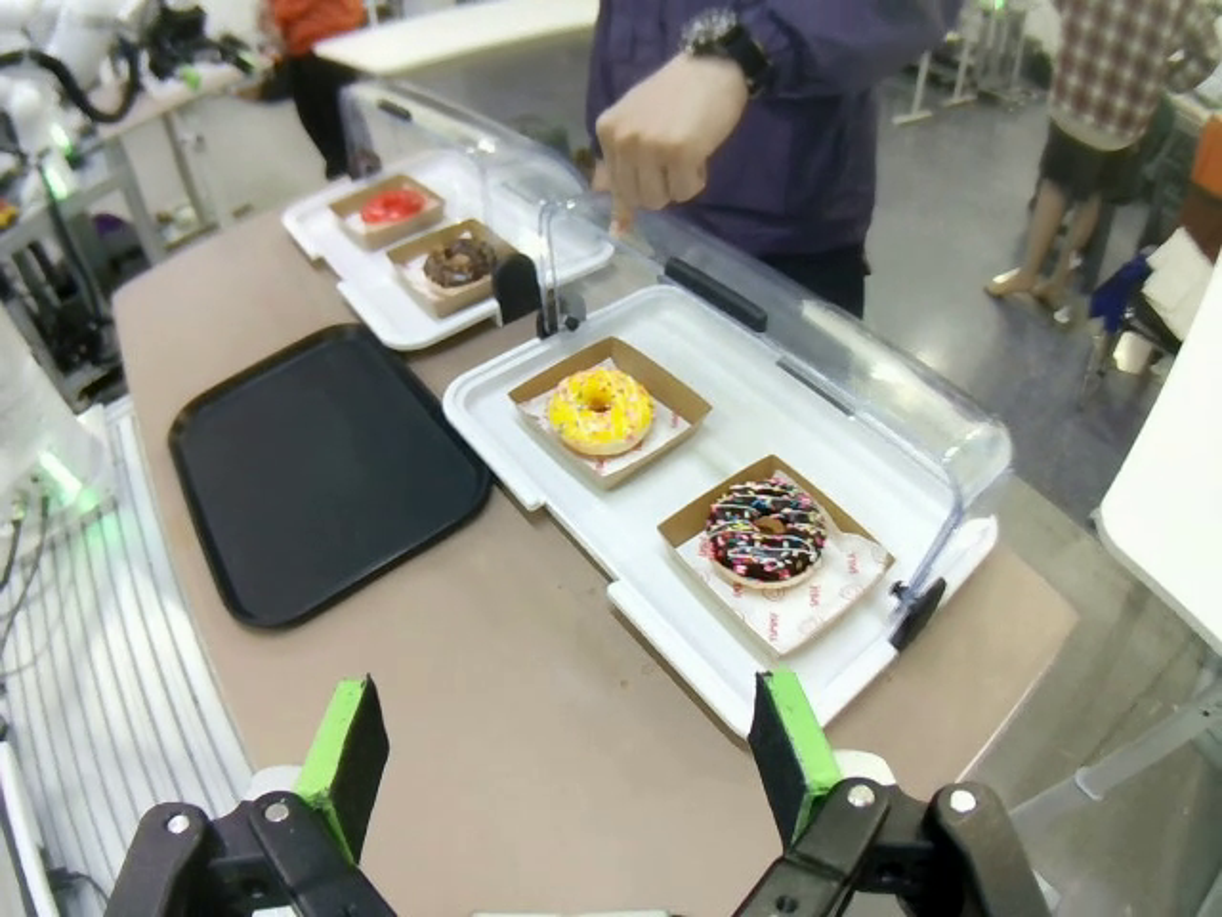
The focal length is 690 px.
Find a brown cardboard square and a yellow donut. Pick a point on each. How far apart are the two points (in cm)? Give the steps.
Brown cardboard square: pixel (375, 239), depth ≈ 85.1 cm
Yellow donut: pixel (600, 411), depth ≈ 62.8 cm
Gap across the image ≈ 40.0 cm
Depth gap = 85.1 - 62.8 = 22.3 cm
Distance = √(gap across the image² + depth gap²) = √(40.0² + 22.3²) = 45.8 cm
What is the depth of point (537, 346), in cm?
68.5
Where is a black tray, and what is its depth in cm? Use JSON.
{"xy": [325, 469], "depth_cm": 61.6}
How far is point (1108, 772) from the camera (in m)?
0.726
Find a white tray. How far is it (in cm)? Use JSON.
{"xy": [770, 415], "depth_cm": 64.1}
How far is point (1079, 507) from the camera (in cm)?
163.0
